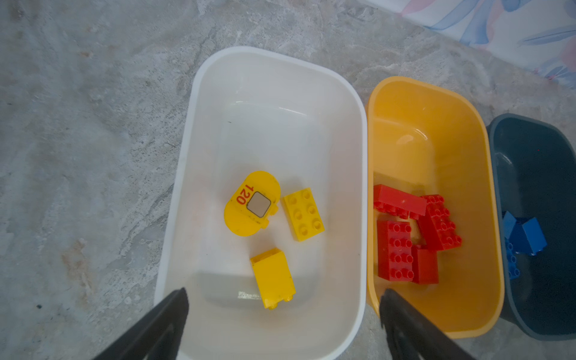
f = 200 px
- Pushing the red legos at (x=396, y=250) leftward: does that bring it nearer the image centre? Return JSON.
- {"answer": "yes"}
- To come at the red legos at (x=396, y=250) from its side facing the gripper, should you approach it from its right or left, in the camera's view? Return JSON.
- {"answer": "left"}
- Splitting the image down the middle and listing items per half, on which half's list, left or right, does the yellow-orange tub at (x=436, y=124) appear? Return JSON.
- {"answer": "right"}
